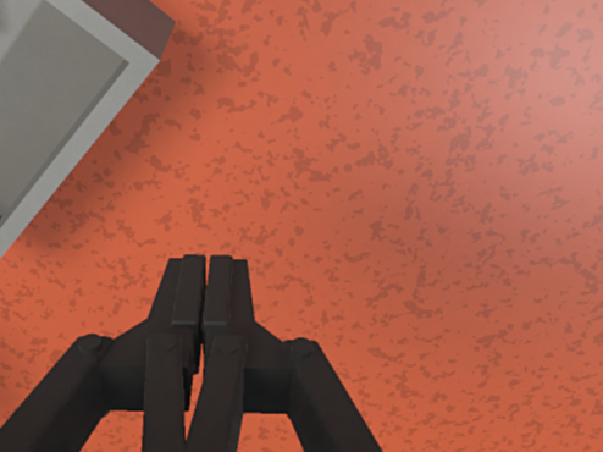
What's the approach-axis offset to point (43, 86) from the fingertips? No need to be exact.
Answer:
About 11 cm, forward only.
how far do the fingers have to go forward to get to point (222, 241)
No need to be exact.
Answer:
Approx. 12 cm.
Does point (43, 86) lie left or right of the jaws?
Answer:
From what I can see, left.
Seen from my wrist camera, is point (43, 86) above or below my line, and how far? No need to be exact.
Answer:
Move 1 cm up.
